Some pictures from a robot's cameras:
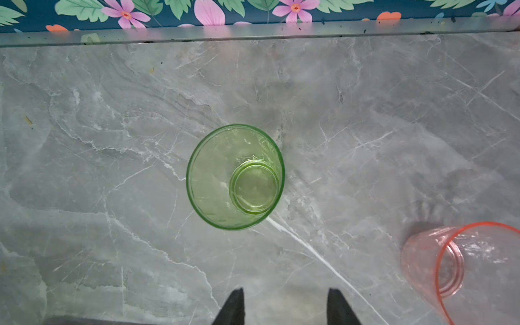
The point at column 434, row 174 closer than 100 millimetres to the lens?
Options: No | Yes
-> No
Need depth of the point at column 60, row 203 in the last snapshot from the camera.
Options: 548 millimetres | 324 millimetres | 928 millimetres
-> 324 millimetres
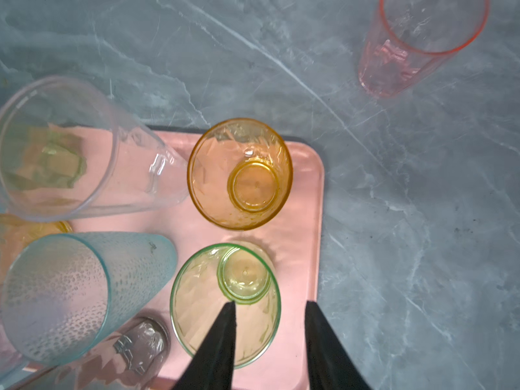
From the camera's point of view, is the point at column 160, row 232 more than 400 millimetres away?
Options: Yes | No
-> No
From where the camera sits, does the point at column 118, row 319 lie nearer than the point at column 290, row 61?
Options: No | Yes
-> Yes
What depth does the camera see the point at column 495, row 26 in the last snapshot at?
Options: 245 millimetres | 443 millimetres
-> 245 millimetres
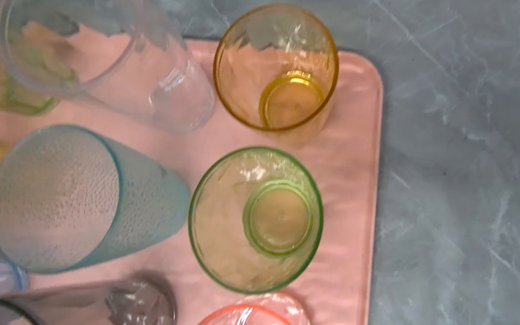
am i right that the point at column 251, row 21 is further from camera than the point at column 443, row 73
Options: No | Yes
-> No
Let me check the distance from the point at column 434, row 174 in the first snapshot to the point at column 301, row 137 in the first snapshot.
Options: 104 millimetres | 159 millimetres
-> 159 millimetres
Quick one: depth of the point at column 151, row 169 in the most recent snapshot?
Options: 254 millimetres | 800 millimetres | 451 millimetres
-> 254 millimetres
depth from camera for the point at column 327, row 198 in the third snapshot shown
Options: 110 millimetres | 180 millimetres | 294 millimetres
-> 294 millimetres
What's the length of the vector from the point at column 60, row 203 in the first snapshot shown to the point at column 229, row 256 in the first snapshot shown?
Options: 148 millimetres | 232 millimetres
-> 232 millimetres
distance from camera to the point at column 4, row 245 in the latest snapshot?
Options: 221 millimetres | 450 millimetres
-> 221 millimetres
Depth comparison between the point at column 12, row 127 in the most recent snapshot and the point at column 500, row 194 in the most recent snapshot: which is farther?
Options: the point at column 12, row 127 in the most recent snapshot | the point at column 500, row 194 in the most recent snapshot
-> the point at column 12, row 127 in the most recent snapshot
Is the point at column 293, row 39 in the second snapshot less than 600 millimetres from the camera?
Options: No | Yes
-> Yes
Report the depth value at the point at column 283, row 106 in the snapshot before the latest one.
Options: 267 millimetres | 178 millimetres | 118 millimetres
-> 267 millimetres
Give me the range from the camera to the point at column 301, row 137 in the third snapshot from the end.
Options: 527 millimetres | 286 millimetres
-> 286 millimetres
